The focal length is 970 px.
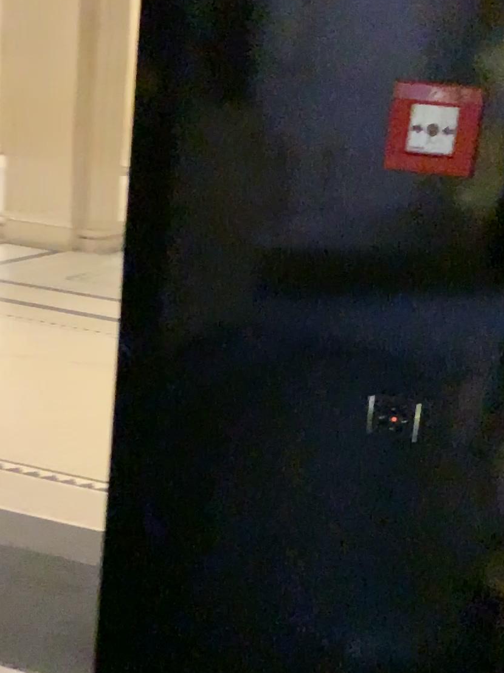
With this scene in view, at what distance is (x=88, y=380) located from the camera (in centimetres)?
485

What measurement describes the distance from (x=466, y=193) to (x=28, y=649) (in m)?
1.73

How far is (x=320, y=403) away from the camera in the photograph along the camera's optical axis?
165cm

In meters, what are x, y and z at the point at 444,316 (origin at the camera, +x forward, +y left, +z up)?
(1.56, -0.31, 0.03)

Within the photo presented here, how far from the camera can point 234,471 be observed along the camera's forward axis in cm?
172

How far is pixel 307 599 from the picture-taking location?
5.67ft

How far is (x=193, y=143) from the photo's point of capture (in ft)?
5.36

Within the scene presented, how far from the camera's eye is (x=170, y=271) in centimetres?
169

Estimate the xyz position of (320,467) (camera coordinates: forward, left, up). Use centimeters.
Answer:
(168, -12, -23)

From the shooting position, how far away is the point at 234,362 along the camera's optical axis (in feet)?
5.54

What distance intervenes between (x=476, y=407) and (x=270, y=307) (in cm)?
38

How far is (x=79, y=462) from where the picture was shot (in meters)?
3.85

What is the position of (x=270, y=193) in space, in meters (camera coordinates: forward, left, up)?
(1.61, -0.03, 0.24)

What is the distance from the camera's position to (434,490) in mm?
1620
